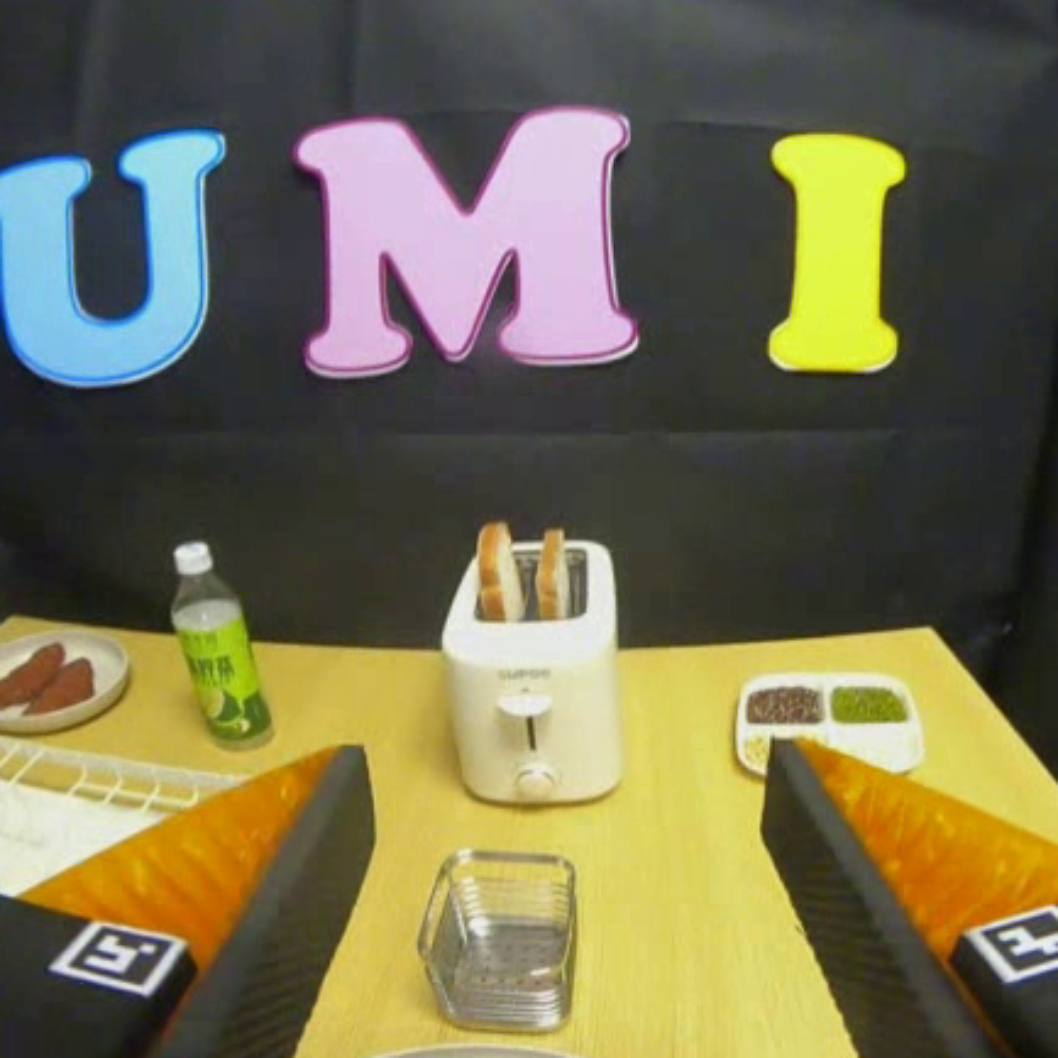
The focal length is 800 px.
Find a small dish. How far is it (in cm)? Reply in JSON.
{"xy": [91, 643], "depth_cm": 76.1}
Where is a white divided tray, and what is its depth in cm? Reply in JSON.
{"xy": [883, 741], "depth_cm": 57.9}
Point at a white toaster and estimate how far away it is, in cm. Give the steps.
Position in the image: (524, 675)
Edge pixels: (449, 676), (617, 670)
Size in the image = √((617 − 449)² + (676 − 670)²) = 168 px
Actual size ≈ 11.5 cm
Distance from the camera = focal length × actual size / size in the image = 800 × 11.5 / 168 = 54.8 cm
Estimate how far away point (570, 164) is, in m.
0.783
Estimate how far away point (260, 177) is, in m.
0.767
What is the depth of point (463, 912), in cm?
38.3
